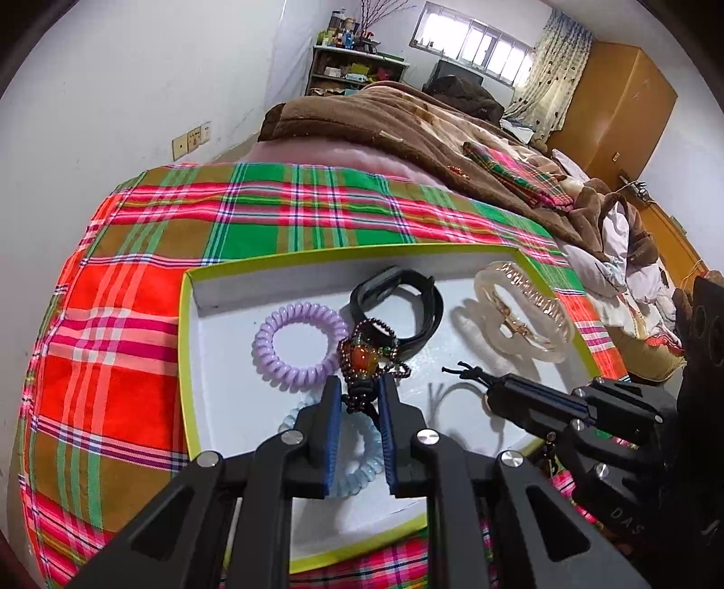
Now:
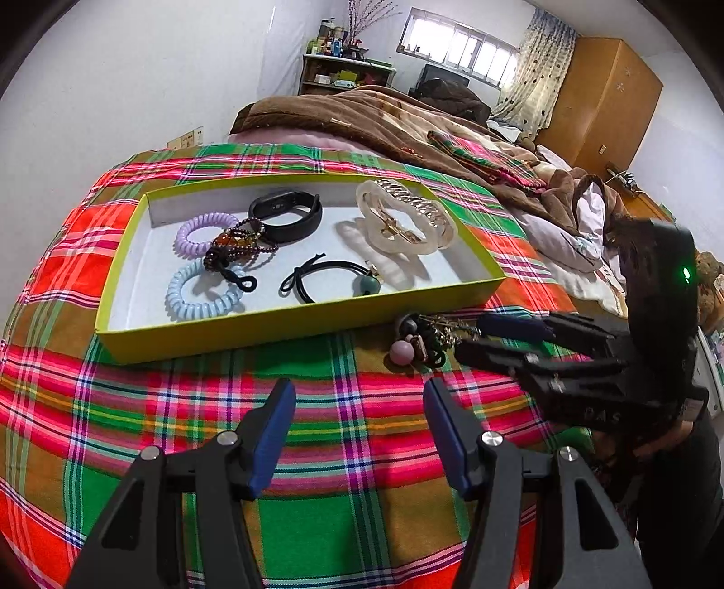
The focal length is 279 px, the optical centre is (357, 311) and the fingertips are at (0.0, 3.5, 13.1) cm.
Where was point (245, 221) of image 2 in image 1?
[357, 328]
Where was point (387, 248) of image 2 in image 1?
[505, 349]
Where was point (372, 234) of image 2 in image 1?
[490, 330]
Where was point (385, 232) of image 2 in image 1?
[503, 327]
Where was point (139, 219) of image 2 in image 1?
[187, 316]
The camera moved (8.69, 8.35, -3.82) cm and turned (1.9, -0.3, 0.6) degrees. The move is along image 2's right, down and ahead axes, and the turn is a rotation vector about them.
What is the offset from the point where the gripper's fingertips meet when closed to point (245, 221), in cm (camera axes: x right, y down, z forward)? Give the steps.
In image 1: (357, 328)
Lens distortion: too large to triangulate
Depth by eye ≈ 19.1 cm
Right of the camera ≈ -8.5 cm
Down from the camera ≈ -6.8 cm
Offset = (right, down, depth) − fingertips = (-8.5, -6.8, 19.1) − (0.0, 3.5, 13.1) = (-8.5, -10.3, 6.0) cm
If I closed now, would that point be between the fingertips? no
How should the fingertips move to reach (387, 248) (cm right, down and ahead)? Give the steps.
In image 1: (505, 349)
Lens distortion: too large to triangulate
Depth by eye ≈ 22.2 cm
Right of the camera = (x − centre x) × depth / focal length = (387 − 357) × 22.2 / 279 = 2.4 cm
Down from the camera = (y − centre y) × depth / focal length = (248 − 311) × 22.2 / 279 = -5.0 cm
Offset = (right, down, depth) − fingertips = (2.4, -5.0, 22.2) − (0.0, 3.5, 13.1) = (2.4, -8.5, 9.1) cm
If I closed now, would that point be between the fingertips? no
